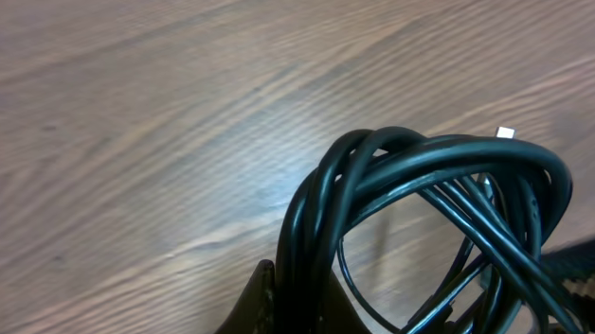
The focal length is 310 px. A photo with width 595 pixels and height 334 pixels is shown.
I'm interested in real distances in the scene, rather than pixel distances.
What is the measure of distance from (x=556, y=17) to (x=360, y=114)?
0.935ft

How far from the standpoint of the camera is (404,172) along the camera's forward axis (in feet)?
0.30

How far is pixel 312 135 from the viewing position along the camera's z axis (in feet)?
0.98

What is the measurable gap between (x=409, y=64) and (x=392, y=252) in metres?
0.20

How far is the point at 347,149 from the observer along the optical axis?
0.09 metres

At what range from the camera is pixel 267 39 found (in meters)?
0.32

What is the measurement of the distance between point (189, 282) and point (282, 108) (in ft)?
0.58

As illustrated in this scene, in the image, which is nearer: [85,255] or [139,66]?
[85,255]

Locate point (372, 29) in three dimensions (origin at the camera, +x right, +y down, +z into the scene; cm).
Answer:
(8.3, -15.1, 33.6)

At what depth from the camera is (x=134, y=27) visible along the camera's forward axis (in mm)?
311

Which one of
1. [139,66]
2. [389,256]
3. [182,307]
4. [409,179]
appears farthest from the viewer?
[139,66]

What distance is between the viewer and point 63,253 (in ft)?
0.83

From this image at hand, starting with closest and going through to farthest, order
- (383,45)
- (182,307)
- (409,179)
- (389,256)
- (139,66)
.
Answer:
(409,179)
(182,307)
(389,256)
(139,66)
(383,45)

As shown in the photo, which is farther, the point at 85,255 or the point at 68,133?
the point at 68,133

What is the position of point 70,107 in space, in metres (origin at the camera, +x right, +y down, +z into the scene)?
(-0.210, -0.055, 0.284)

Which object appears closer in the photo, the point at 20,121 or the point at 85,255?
the point at 85,255

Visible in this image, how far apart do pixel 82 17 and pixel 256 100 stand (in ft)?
0.64

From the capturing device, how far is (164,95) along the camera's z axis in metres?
0.29

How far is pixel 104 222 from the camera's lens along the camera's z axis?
0.26 metres

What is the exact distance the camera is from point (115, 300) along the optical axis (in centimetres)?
24.7

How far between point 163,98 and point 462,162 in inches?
10.86

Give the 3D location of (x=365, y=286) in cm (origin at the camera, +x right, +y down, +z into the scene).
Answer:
(5.9, 10.4, 26.7)

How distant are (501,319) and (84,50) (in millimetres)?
381
